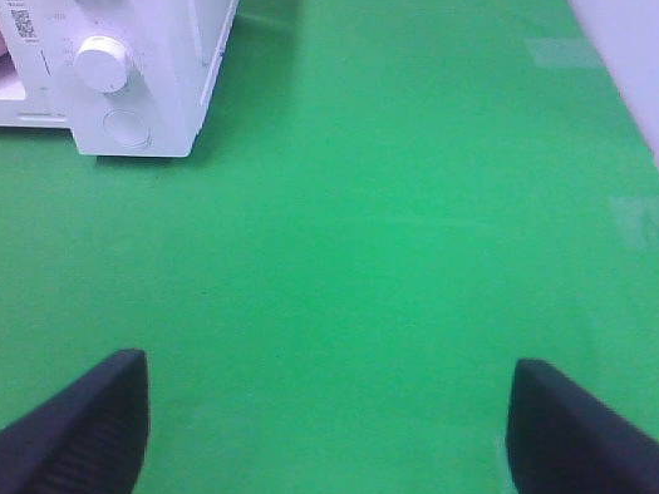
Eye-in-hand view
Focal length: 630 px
Of the spot at <251, 216> and the spot at <279, 45>, the one with the larger depth is the spot at <279, 45>.
The actual distance between the spot at <52, 331> and the spot at <279, 45> is close to 15 in.
The distance from the camera to the spot at <229, 370> is 16 in.
